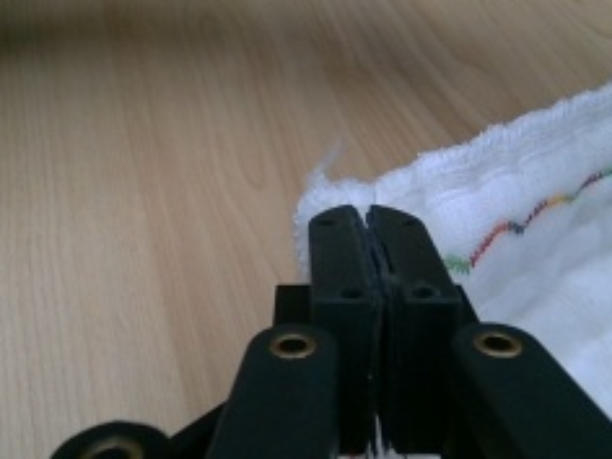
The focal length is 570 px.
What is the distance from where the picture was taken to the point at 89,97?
0.749 feet

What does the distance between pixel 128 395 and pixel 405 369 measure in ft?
0.38

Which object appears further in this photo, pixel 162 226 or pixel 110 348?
pixel 162 226

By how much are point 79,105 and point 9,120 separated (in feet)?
0.09

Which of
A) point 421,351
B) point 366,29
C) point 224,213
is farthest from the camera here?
point 366,29

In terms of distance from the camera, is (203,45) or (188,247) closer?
(188,247)

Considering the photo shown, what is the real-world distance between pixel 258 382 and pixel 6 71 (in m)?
0.22

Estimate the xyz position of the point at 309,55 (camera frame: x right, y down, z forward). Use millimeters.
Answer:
(2, -82, 265)

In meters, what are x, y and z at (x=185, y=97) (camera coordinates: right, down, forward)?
(-0.051, -0.056, 0.237)

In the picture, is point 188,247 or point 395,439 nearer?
point 395,439

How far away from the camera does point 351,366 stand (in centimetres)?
8.0

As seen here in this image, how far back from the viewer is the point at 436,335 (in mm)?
79

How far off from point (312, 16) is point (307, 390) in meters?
0.25

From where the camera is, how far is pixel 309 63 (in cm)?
26.2

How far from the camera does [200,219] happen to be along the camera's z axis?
20.6 cm

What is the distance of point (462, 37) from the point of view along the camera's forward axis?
292 millimetres

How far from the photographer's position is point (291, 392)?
63 millimetres

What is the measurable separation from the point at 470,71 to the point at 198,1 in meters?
0.14

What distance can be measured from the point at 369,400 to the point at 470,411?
0.02 meters

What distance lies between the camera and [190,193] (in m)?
0.21

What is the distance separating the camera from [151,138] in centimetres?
22.2

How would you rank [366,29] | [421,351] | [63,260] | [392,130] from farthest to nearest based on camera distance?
1. [366,29]
2. [392,130]
3. [63,260]
4. [421,351]

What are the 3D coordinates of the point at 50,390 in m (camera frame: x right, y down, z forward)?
(-0.074, 0.047, 0.166)
